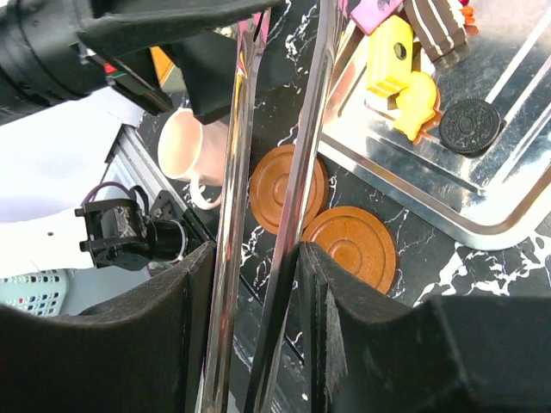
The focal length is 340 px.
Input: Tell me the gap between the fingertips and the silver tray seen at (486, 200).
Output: Something like 0.230 meters.
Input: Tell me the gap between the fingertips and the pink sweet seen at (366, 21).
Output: Something like 0.284 meters.
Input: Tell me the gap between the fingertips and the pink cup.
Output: Something like 0.317 meters.
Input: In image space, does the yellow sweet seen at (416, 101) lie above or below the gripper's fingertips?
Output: The yellow sweet seen at (416, 101) appears above the gripper's fingertips in the photo.
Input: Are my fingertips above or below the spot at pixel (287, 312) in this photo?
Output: In the photo, the fingertips are above the spot at pixel (287, 312).
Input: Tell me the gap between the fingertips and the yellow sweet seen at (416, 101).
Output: Something like 0.242 meters.
